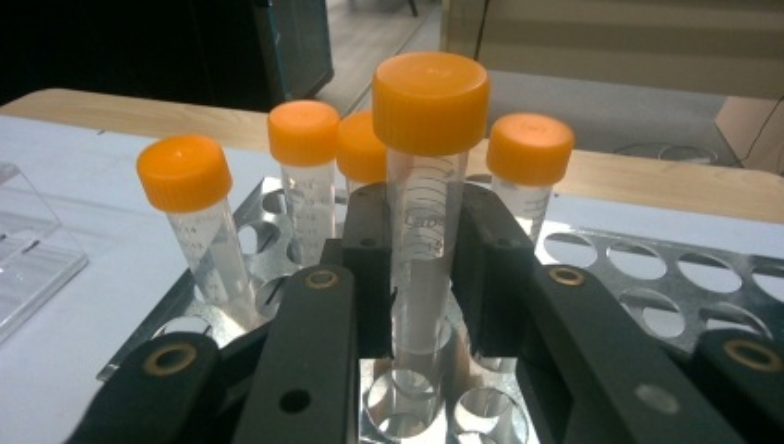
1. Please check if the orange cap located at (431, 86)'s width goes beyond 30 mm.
no
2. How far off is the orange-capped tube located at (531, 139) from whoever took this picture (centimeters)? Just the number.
9.9
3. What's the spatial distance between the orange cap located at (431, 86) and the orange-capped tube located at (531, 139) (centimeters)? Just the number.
4.8
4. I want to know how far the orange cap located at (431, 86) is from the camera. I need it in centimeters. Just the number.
6.1
